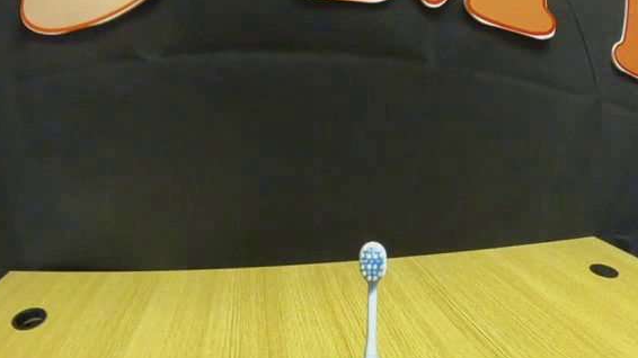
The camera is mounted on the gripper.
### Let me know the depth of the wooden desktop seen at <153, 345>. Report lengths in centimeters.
31.6 cm.

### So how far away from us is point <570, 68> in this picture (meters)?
Around 0.445 m.

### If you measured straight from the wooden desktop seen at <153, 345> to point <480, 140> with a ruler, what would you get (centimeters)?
About 51.0 cm apart.

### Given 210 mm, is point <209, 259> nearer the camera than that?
No.

